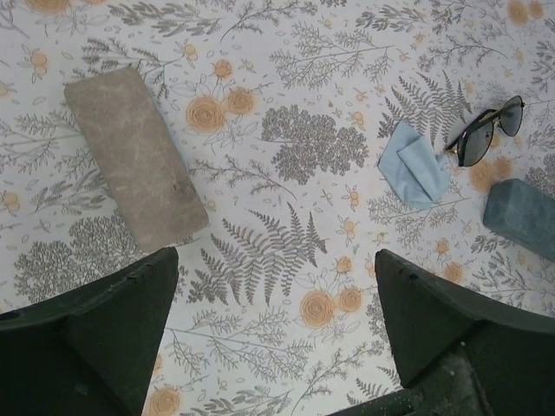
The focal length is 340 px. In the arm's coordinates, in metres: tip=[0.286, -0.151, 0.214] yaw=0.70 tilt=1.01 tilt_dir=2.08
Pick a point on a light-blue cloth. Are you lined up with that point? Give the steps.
Light-blue cloth: pixel (417, 175)
Going straight down, the gripper lands at: (217, 252)
Gap right in the picture ≈ 0.237 m
Gap up in the picture ≈ 0.096 m
Picture right, in the arm's axes = (cos(yaw), sin(yaw)) = (cos(0.70), sin(0.70)) = (0.765, 0.644)
Picture up, in the arm's axes = (-sin(yaw), cos(yaw)) = (-0.644, 0.765)
Move = gap right · picture right + gap up · picture up = 0.237 · (0.765, 0.644) + 0.096 · (-0.644, 0.765) = (0.119, 0.226) m
New position = tip + move = (0.286, -0.151) + (0.119, 0.226) = (0.405, 0.075) m
Distance to move = √(0.119² + 0.226²) = 0.255 m
Lined up (within 0.02 m)? 0.255 ≥ 0.02, so no
